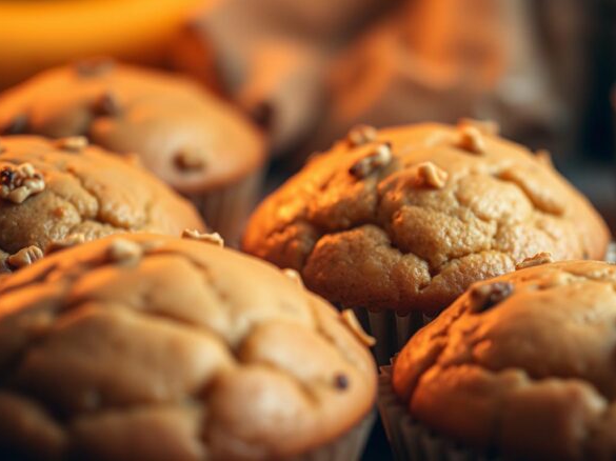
Farther one, the spot at x=67, y=208 or the spot at x=126, y=115? Answer: the spot at x=126, y=115
Farther one, the cracked muffin crust located at x=419, y=217 or the spot at x=112, y=377? Answer: the cracked muffin crust located at x=419, y=217
Is the separation between the spot at x=131, y=132 and the camera under 60 centimeters? Write 1 for yes and 0 for no. Answer: 1
I'm wondering how far the spot at x=126, y=115 is from the cracked muffin crust located at x=419, y=217. Round it. Answer: 12 centimeters
